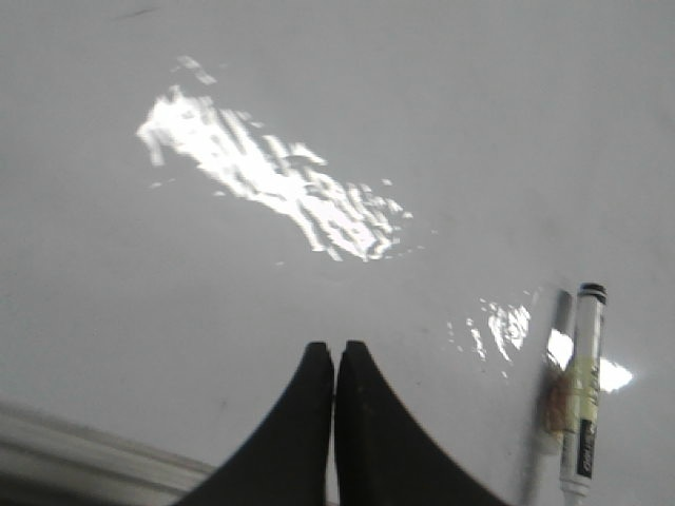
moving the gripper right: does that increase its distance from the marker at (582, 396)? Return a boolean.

False

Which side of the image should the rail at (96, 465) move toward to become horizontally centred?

right

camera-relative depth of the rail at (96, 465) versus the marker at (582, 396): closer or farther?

closer

